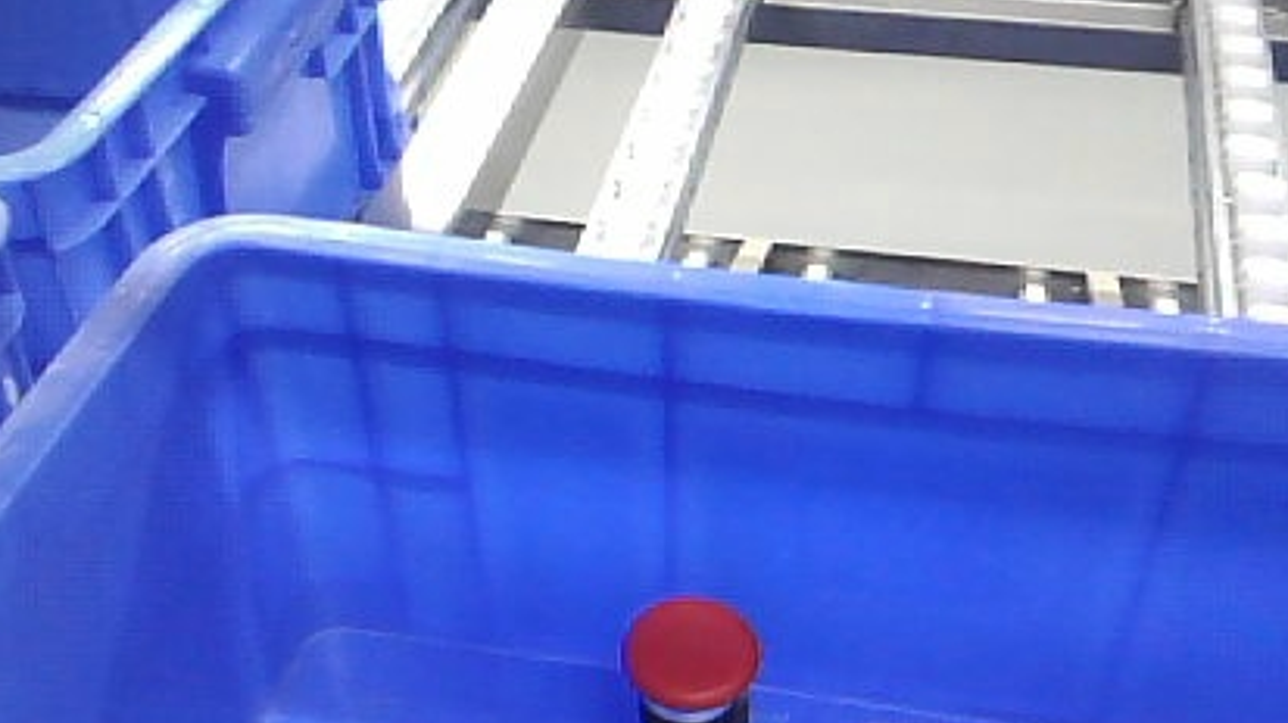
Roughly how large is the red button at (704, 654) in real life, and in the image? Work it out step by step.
Real size ≈ 3.7 cm
Endpoints: (625, 654), (759, 654)
Size in pixels = 759 - 625 = 134 px
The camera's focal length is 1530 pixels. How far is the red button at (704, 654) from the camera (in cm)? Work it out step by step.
Depth = focal length * real size / size in pixels = 1530 * 3.7 / 134 = 42.2 cm
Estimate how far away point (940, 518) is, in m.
0.443
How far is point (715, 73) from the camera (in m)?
0.882
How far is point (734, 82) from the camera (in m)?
0.992
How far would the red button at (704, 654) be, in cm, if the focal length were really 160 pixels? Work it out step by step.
Depth = focal length * real size / size in pixels = 160 * 3.7 / 134 = 4.4 cm
